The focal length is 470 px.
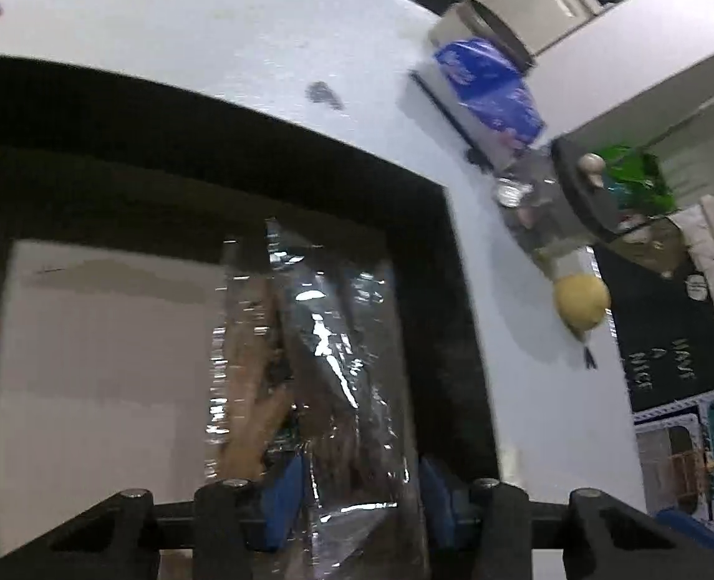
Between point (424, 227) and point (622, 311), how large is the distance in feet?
4.863

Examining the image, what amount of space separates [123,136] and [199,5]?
182 mm

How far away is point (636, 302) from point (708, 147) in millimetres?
893

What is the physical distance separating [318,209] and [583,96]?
5.571 feet

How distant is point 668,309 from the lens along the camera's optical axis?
1.259m

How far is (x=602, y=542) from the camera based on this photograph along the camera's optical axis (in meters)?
0.067

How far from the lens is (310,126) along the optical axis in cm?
27.7

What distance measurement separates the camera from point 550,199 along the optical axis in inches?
13.83

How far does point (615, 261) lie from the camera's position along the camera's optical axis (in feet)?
4.792

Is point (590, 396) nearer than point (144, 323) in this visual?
No

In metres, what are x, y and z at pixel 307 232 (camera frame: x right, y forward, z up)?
(-0.022, 0.203, 0.026)

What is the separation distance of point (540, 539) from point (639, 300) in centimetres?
155.9

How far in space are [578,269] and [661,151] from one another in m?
1.655

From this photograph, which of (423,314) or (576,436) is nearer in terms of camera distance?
(423,314)

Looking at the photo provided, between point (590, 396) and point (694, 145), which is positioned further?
point (694, 145)

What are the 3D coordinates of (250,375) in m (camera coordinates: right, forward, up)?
(-0.040, 0.169, -0.032)

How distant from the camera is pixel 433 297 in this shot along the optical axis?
20.1 cm

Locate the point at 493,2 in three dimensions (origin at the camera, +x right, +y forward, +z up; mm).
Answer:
(646, 1892, 1429)

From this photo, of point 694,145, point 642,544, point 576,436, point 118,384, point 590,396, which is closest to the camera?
point 642,544

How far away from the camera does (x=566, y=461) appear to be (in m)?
0.316

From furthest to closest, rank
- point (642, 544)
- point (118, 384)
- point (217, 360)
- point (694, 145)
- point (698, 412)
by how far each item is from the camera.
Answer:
point (694, 145) → point (698, 412) → point (217, 360) → point (118, 384) → point (642, 544)

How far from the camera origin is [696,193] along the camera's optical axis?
1.550 m

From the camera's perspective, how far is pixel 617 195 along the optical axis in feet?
5.086
